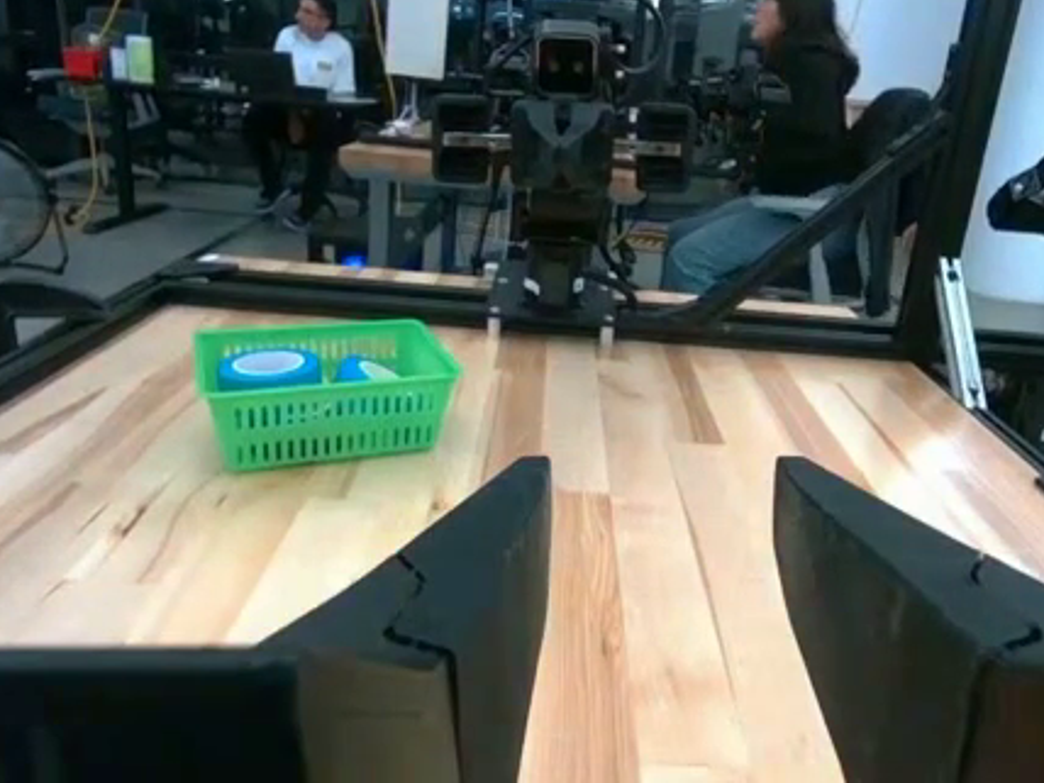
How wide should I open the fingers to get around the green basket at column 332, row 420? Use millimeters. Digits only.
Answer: 139
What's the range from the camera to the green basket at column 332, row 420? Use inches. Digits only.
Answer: 18.7
